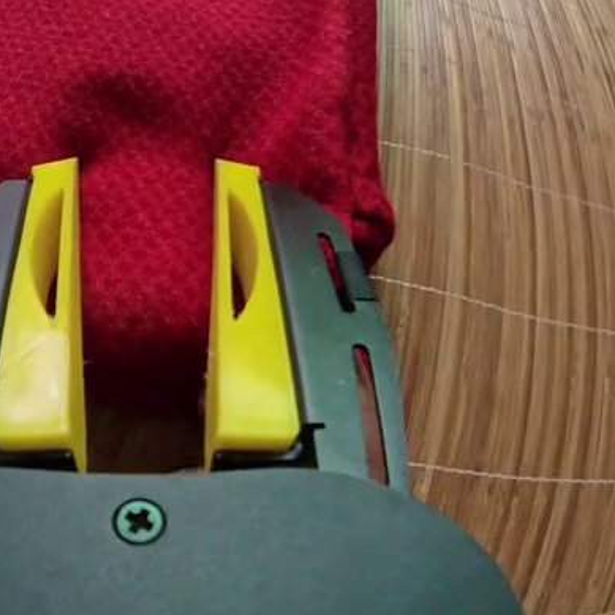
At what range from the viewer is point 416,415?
20.4 cm

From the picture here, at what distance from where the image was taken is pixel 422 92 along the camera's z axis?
0.25 m

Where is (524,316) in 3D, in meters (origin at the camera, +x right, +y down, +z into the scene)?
(0.114, 0.010, 0.229)

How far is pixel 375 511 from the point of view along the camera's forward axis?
0.06m

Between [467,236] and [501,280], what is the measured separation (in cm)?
2.9

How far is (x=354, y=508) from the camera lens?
2.40 inches

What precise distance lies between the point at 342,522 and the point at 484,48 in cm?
31.9

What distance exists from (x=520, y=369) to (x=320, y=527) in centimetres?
19.4

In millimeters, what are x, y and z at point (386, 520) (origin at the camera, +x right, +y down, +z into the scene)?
(13, 30, 61)

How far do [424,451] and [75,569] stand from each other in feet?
0.58

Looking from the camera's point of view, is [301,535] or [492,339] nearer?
[301,535]

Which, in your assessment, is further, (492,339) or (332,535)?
(492,339)

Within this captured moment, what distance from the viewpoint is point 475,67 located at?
0.27m

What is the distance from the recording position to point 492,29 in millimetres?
283

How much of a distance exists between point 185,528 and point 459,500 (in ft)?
0.59

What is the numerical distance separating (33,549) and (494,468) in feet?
0.68

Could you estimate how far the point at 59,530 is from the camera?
0.05 metres

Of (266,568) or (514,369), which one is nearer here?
(266,568)

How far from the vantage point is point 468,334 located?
0.718 ft

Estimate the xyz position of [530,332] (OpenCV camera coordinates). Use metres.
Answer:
(0.117, 0.018, 0.228)

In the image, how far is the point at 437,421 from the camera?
0.20 m
